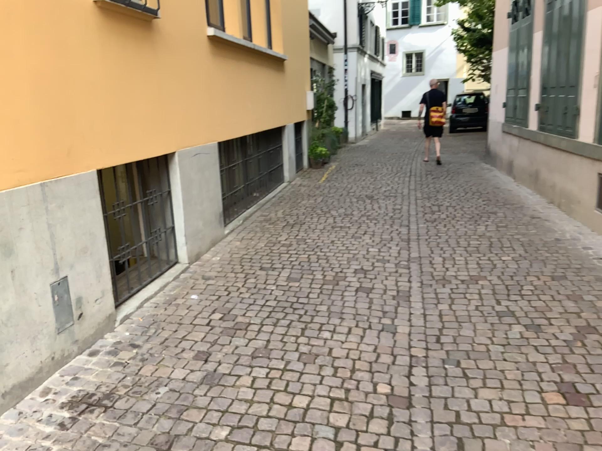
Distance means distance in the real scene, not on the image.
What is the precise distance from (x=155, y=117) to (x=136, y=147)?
384mm

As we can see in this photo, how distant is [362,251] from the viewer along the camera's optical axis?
16.0ft

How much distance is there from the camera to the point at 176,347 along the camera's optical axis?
3049 mm

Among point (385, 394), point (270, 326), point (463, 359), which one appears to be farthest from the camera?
point (270, 326)

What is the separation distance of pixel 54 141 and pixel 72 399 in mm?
1352

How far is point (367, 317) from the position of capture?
3445 mm

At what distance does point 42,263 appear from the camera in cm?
265

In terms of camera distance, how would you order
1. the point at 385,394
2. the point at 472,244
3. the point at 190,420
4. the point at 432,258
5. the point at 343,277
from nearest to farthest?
the point at 190,420
the point at 385,394
the point at 343,277
the point at 432,258
the point at 472,244

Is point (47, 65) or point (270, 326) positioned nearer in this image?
point (47, 65)

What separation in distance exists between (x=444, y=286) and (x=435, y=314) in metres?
0.54

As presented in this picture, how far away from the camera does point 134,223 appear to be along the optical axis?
3756 millimetres

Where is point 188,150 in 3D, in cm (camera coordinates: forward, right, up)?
(448, -96, 67)

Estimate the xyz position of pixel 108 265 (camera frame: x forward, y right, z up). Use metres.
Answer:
(3.27, -1.22, -0.26)

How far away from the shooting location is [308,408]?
96.3 inches

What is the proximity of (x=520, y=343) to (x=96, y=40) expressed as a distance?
124 inches

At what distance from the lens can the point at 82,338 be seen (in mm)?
2982

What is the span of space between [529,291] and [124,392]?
9.41ft

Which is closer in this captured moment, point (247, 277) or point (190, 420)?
point (190, 420)

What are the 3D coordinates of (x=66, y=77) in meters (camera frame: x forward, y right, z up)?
(2.81, -1.28, 0.83)

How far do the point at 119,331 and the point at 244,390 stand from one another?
1.09 metres

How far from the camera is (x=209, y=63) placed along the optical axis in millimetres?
4898

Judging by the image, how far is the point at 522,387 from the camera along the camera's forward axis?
2.56 metres

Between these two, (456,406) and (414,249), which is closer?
(456,406)
